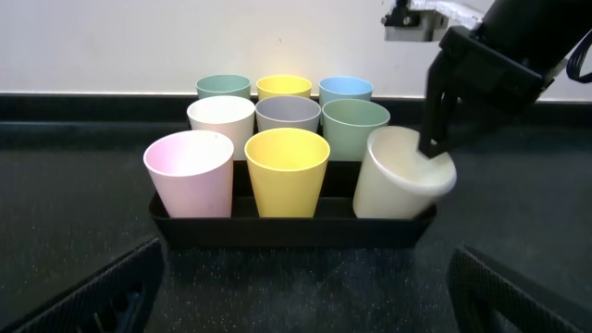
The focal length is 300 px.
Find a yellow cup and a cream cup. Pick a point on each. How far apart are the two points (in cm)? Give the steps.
Yellow cup: at (287, 171), depth ≈ 24.9 cm
Cream cup: at (397, 180), depth ≈ 25.6 cm
Offset in the image plane ≈ 9.4 cm
Depth offset = 25.6 - 24.9 = 0.7 cm
Distance = sqrt(offset in the image plane^2 + depth offset^2) = sqrt(9.4^2 + 0.7^2) = 9.4 cm
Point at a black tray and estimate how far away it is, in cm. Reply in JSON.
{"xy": [287, 227], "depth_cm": 27.7}
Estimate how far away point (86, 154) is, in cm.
44.5
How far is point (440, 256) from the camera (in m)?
0.29
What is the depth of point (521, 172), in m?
0.42
